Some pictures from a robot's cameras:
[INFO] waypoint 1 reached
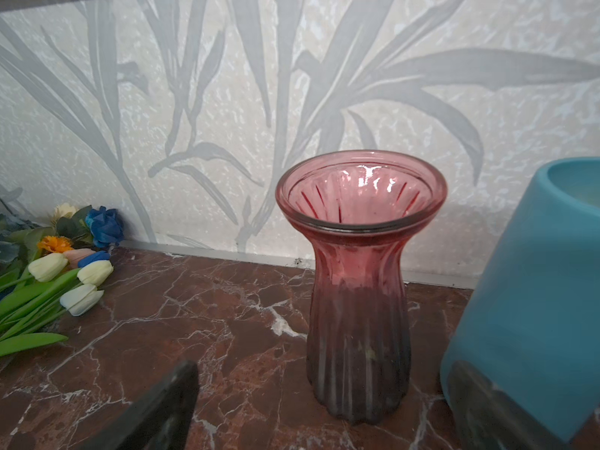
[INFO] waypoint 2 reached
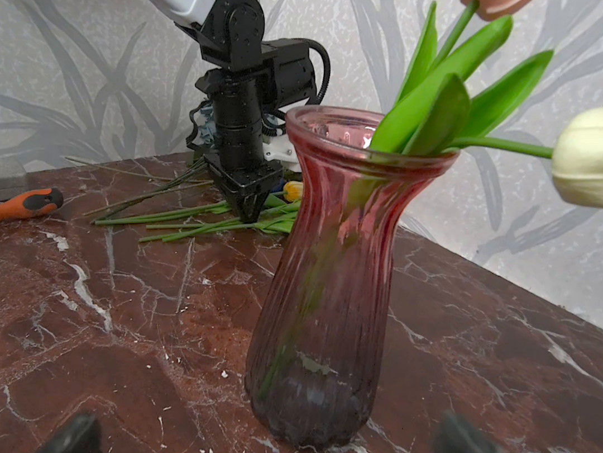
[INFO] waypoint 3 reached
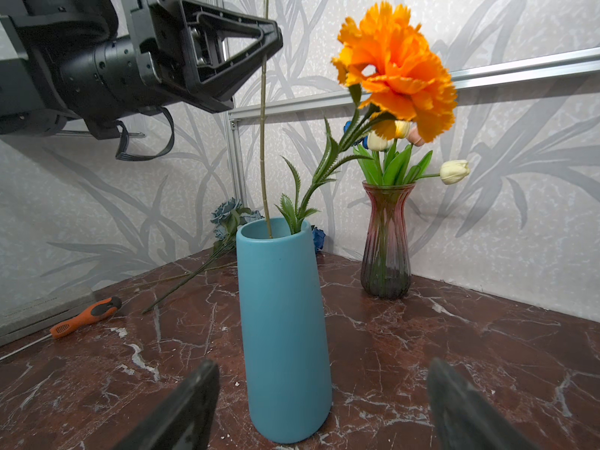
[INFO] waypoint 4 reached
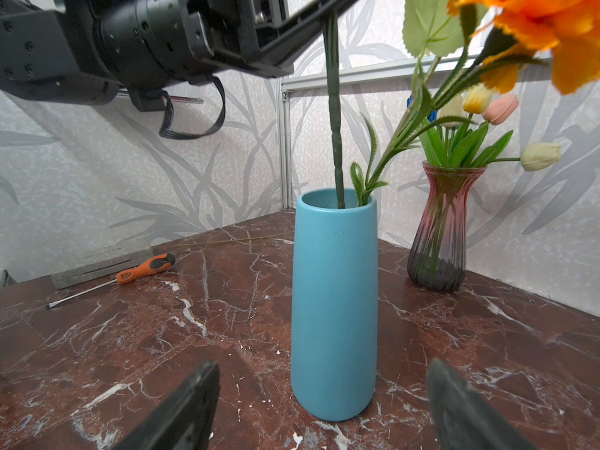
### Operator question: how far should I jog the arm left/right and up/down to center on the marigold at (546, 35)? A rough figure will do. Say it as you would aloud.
right three inches and up four inches

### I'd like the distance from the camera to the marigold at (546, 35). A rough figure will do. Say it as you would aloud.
four inches

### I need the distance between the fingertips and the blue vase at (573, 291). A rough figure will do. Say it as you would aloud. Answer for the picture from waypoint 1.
five inches

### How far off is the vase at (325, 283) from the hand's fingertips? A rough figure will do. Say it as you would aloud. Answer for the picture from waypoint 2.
five inches

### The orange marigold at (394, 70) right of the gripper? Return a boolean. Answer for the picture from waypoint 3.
true

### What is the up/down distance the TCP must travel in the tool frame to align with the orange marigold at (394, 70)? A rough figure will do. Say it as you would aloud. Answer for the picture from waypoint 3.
up four inches

